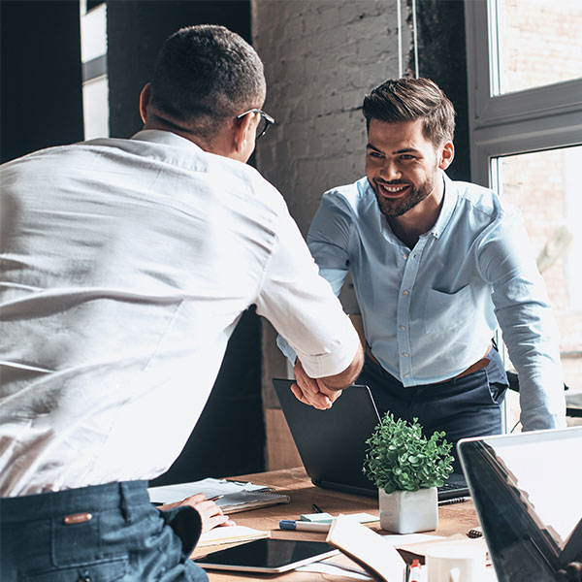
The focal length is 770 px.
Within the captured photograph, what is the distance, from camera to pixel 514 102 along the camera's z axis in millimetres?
3059

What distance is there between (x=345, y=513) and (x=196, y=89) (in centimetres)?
91

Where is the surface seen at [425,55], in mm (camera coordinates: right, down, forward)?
(557, -975, 3188)

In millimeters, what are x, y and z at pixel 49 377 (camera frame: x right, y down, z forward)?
(-305, 110, 974)

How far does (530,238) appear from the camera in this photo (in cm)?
310

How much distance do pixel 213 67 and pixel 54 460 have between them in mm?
664

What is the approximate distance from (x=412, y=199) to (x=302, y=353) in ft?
3.56

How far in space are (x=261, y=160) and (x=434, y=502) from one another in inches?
109

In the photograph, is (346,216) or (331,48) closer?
(346,216)

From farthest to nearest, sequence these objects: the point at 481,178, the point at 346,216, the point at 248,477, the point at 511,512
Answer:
1. the point at 481,178
2. the point at 346,216
3. the point at 248,477
4. the point at 511,512

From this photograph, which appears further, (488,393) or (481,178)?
(481,178)

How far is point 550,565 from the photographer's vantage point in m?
1.01

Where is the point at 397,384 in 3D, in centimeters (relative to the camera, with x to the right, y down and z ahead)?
(31, 28, 228)

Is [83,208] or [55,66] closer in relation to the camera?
[83,208]

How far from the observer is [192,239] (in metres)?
1.07

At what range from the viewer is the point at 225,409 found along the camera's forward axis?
12.6 ft

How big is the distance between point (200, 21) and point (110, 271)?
307 cm

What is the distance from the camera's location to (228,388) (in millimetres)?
3857

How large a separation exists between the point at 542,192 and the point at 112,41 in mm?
2049

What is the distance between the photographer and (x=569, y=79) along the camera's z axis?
9.49 ft

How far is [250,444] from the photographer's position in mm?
3939

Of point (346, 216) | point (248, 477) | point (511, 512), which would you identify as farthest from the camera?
point (346, 216)

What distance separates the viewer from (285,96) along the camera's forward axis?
3846 millimetres
